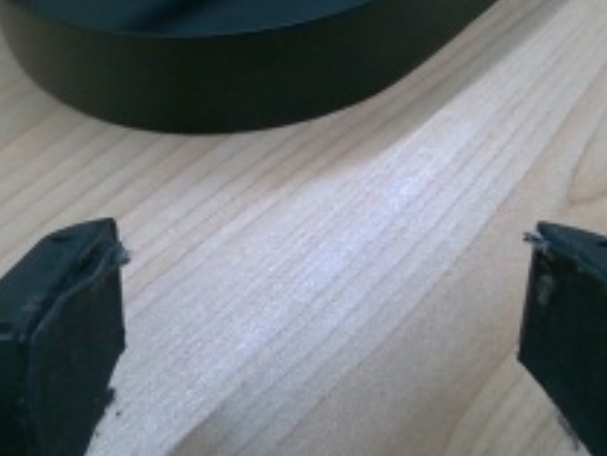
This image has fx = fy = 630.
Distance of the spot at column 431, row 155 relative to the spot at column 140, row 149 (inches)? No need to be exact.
3 in
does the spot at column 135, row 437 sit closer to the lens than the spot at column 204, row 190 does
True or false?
True
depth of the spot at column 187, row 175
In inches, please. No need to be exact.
6 in
